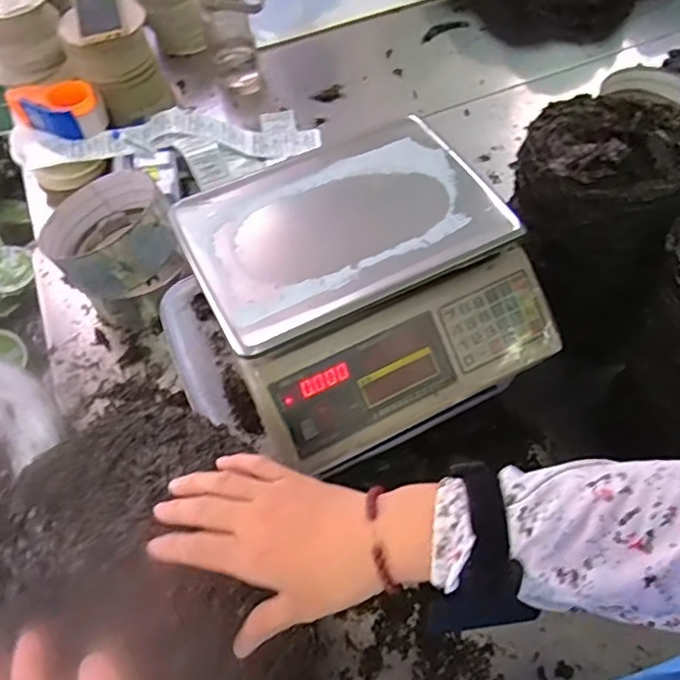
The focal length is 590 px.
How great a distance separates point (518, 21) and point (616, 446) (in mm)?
1169

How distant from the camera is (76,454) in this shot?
449 millimetres

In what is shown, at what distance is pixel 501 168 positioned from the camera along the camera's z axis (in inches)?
45.29

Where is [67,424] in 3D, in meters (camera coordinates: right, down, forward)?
(-0.395, 0.122, 0.860)

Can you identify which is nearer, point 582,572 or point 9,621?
point 582,572

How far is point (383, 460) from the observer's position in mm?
764

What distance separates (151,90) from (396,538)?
1095mm

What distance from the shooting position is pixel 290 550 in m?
0.352

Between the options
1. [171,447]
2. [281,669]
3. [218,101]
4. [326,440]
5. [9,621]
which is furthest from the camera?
[218,101]

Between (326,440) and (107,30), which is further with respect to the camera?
(107,30)

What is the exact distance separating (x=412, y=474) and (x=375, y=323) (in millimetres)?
240

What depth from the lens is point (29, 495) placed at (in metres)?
0.428

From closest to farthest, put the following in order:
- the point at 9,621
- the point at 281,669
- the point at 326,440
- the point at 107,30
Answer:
1. the point at 9,621
2. the point at 326,440
3. the point at 281,669
4. the point at 107,30

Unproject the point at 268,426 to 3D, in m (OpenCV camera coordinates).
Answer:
(-0.070, 0.086, 0.584)

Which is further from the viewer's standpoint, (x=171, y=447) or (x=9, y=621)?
(x=171, y=447)

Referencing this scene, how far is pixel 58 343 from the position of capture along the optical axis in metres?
0.953

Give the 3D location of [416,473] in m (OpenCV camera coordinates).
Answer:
(0.096, 0.167, 0.746)

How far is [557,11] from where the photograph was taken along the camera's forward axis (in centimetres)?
136.0

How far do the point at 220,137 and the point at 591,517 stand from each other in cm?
103.8

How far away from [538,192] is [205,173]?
2.097ft

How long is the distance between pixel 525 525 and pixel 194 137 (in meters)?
1.002

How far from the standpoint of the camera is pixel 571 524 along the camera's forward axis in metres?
0.302

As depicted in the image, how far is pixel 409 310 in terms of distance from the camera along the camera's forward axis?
615mm
